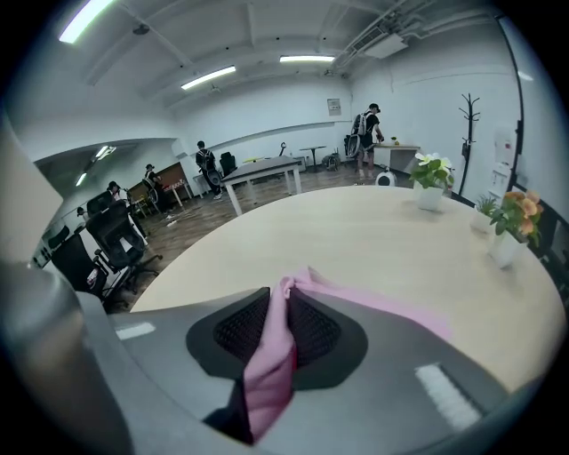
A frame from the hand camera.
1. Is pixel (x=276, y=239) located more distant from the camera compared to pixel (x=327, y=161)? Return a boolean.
false
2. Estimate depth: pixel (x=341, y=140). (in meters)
about 3.91 m
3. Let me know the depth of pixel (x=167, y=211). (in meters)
about 3.75 m
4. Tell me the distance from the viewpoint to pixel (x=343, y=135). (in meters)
about 3.82 m
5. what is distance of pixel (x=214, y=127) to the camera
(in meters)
about 3.35 m
